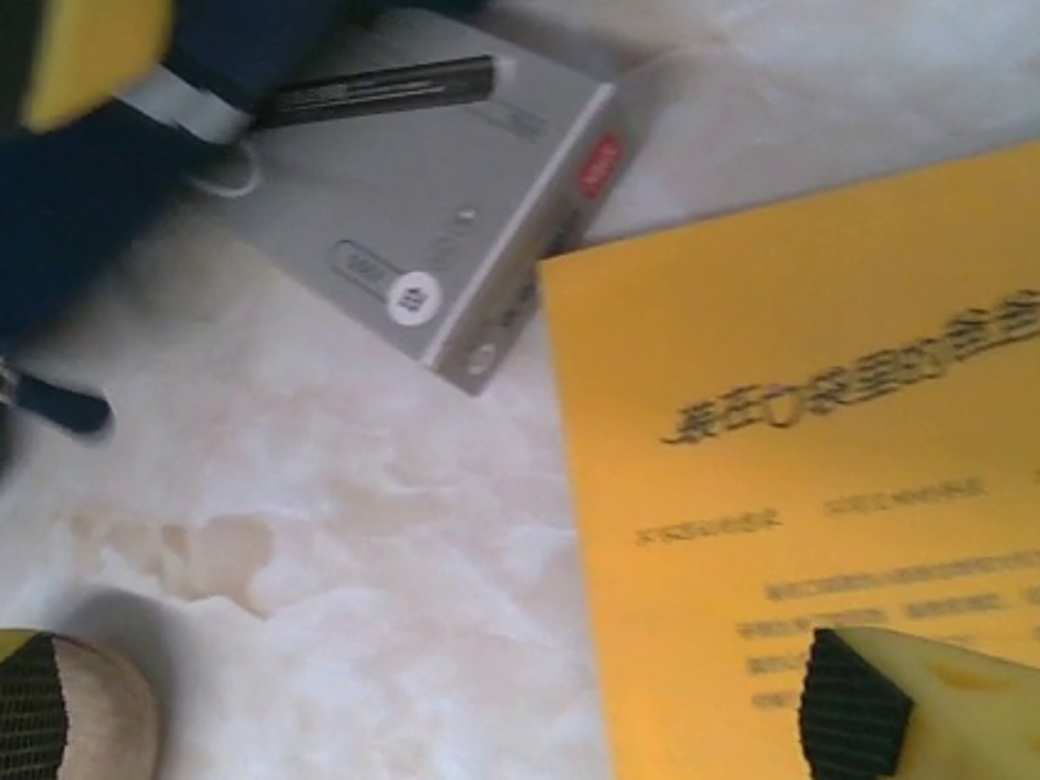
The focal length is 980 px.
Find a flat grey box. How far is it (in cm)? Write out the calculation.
Pixel: (429, 201)
Endpoints: (332, 302), (506, 41)
Size in pixels = √((506 − 332)² + (302 − 41)²) = 314 px
Real size ≈ 8.4 cm
Depth = focal length × real size ÷ size in pixels = 980 × 8.4 ÷ 314 = 26.2 cm
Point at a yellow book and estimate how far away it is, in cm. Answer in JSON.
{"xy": [900, 424], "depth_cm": 21.0}
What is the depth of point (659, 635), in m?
0.215
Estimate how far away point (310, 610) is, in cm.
26.6
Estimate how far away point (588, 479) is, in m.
0.232
